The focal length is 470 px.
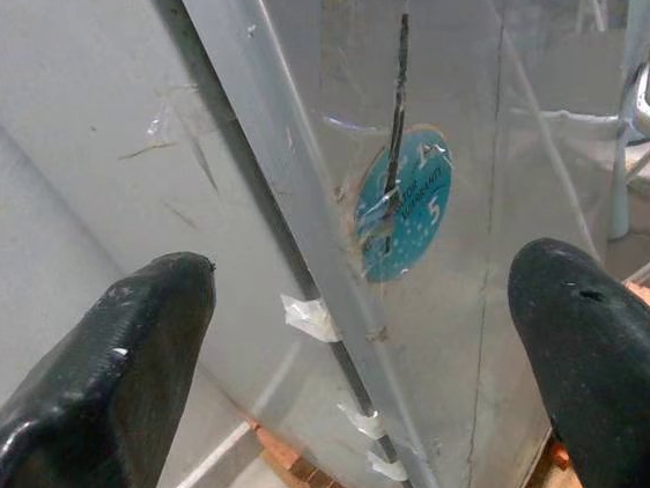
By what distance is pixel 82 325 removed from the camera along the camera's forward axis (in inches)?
2.65

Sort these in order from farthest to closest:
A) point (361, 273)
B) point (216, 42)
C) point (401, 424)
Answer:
1. point (401, 424)
2. point (361, 273)
3. point (216, 42)

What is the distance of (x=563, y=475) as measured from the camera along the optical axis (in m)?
0.711

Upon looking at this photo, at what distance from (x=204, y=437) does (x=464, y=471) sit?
58.3 cm

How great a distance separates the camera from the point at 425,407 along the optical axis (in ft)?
0.991

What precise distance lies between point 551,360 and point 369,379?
0.613ft

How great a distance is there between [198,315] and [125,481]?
32 mm

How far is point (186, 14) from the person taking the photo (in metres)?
0.146

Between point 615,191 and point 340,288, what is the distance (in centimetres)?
94.2

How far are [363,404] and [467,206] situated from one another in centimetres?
14.4

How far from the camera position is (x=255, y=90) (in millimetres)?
152

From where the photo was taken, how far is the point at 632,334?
6.3cm

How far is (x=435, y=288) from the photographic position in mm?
264

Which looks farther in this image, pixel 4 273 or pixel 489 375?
pixel 4 273

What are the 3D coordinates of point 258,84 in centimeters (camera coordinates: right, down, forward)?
(-2.1, -5.1, 15.2)

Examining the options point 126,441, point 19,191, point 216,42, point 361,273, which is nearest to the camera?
point 126,441

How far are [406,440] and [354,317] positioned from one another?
13.8 centimetres

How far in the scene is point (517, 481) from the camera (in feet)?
1.802

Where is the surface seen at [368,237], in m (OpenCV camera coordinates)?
(0.019, -0.002, 0.205)

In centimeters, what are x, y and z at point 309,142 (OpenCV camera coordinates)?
(-0.6, -3.6, 17.0)

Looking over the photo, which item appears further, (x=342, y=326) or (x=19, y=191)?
(x=19, y=191)

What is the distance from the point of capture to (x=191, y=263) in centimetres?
9.1

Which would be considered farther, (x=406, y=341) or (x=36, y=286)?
(x=36, y=286)
